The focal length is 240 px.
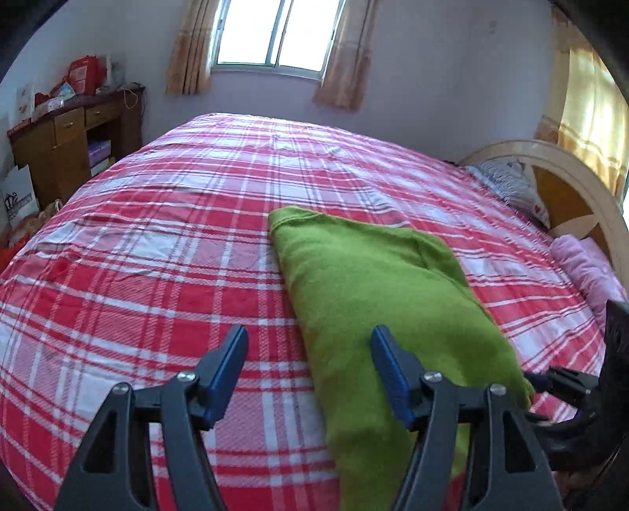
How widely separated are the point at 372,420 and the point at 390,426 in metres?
0.01

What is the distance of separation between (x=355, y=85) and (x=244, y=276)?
1.87 m

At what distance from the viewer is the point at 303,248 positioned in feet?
0.69

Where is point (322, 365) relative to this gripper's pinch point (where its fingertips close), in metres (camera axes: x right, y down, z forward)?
(0.009, 0.024, 0.006)

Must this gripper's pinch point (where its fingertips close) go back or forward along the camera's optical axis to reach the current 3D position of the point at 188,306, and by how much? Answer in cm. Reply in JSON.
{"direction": "forward", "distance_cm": 3.8}

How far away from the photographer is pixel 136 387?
110mm

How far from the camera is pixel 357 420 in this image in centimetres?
10.6

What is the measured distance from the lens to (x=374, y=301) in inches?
6.25

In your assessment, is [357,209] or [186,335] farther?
[357,209]

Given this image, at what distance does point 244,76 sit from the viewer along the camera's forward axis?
135.0 centimetres

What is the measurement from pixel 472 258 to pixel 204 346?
1.284 feet

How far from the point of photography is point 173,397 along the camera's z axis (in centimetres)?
6.3

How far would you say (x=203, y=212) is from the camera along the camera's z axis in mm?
267

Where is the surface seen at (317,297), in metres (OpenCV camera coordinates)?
(0.007, 0.021, 0.170)

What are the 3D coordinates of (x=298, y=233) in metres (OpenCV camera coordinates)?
(-0.009, -0.033, 0.234)

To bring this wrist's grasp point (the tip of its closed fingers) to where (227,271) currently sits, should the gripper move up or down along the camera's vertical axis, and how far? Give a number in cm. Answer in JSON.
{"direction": "up", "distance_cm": 3.1}

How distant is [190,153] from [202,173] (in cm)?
13.1

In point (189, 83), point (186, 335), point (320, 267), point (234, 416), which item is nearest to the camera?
point (234, 416)

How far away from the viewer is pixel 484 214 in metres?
0.57

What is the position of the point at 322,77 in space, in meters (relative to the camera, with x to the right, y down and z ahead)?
(0.112, -1.434, 1.406)

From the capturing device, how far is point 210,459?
9.5cm

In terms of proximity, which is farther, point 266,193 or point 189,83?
point 189,83

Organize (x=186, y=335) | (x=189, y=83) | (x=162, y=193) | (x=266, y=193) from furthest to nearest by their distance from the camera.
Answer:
(x=189, y=83)
(x=266, y=193)
(x=162, y=193)
(x=186, y=335)

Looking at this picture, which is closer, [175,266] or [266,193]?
[175,266]

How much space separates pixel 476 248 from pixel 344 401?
391 mm

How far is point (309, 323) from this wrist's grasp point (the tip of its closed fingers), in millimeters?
29

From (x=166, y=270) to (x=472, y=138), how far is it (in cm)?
247.3
